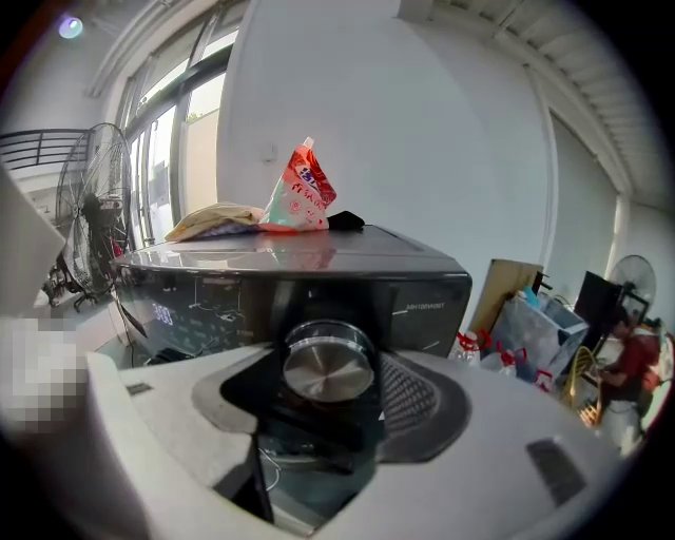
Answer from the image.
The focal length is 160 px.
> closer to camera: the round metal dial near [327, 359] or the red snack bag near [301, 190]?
the round metal dial
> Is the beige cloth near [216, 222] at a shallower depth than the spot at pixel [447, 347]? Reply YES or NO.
NO
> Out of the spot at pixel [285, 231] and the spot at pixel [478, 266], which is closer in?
the spot at pixel [285, 231]
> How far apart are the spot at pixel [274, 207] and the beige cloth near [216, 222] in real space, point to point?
about 16.0cm
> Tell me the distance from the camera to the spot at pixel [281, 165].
about 74.8cm
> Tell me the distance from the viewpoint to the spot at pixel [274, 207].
about 28.8cm
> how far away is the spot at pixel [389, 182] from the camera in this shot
about 71.8cm
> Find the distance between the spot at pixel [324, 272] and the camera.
about 10.5cm
